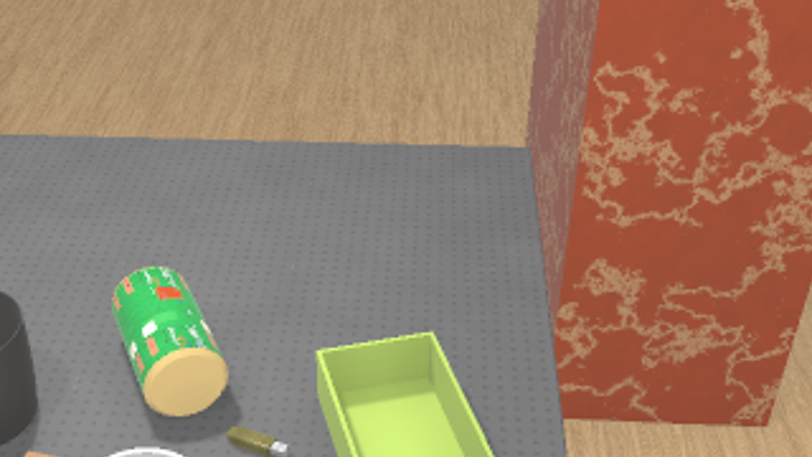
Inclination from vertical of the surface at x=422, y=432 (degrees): 90°
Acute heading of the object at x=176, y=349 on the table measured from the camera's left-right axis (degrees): 66°
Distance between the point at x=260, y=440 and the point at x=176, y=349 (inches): 3.6 inches
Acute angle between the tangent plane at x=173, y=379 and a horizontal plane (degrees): 89°
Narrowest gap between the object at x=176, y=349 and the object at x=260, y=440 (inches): 1.2 inches
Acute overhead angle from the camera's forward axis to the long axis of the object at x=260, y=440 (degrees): 67°
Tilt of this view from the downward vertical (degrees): 57°
